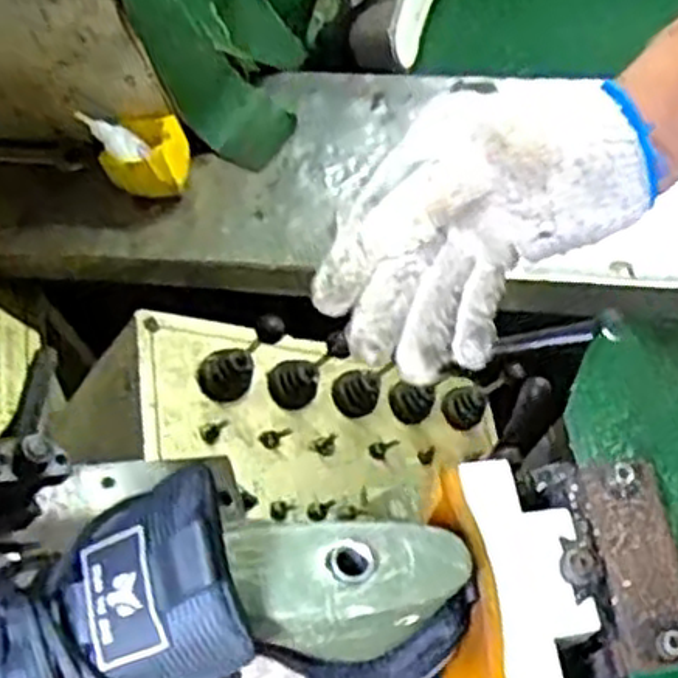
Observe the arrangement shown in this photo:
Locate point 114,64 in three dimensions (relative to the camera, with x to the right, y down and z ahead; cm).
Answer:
(-18.6, -23.2, 88.4)

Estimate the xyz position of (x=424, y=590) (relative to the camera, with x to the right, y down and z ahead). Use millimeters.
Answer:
(31, 92, 353)

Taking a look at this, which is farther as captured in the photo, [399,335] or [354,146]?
[354,146]

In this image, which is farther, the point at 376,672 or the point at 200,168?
the point at 200,168

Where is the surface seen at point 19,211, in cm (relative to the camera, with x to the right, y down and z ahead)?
(-29.6, -11.8, 99.3)

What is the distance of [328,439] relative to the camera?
0.803 meters

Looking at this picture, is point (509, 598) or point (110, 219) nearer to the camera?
point (509, 598)

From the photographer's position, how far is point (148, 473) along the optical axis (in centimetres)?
49.4

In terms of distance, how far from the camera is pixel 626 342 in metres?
0.440

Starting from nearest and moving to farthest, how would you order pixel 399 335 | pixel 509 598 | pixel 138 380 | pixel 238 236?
pixel 509 598 → pixel 399 335 → pixel 138 380 → pixel 238 236

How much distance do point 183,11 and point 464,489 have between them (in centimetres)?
66.2

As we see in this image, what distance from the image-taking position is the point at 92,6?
0.834m

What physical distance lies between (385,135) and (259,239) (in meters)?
0.163

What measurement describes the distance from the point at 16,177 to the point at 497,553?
76.7cm

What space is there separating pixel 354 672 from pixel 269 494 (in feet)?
1.287

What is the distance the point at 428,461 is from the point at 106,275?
1.158 feet

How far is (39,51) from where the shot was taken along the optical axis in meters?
0.890

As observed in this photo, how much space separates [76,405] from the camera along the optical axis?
2.783 ft

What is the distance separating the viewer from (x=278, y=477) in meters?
0.771

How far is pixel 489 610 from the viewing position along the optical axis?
369 millimetres

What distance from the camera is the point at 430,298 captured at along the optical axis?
0.458m

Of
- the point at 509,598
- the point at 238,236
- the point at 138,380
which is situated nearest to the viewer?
the point at 509,598

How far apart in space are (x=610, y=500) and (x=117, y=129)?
2.152ft
